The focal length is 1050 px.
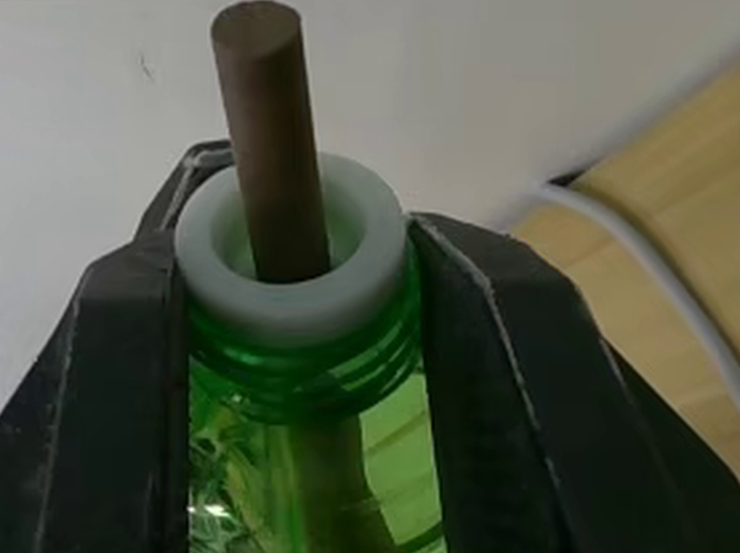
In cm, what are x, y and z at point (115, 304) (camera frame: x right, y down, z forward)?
(-2.0, 0.2, 8.0)

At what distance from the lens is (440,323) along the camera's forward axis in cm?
9.1

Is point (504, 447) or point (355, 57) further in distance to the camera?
point (355, 57)

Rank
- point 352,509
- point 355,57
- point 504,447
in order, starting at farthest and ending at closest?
1. point 355,57
2. point 352,509
3. point 504,447

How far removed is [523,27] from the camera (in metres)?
0.342

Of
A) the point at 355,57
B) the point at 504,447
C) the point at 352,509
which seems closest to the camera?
the point at 504,447

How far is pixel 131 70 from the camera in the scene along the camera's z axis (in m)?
0.325

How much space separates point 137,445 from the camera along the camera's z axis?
0.067 metres

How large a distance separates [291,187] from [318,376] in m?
0.017

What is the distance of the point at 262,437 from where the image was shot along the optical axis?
3.83 inches

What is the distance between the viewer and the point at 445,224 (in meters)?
0.099

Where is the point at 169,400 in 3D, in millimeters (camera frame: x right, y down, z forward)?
(-14, 9, 71)

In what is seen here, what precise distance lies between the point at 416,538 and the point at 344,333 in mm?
24

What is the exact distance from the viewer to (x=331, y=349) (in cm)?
9.1

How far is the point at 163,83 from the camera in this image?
0.337 metres

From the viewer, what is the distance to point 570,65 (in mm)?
373

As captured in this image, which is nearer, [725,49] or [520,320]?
[520,320]

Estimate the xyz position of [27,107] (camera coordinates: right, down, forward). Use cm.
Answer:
(-11.5, -5.6, 33.4)

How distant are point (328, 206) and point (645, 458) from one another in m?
0.039

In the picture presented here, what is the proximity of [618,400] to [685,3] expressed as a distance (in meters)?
0.298

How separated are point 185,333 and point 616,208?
0.382 meters

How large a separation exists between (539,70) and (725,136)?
0.233 feet
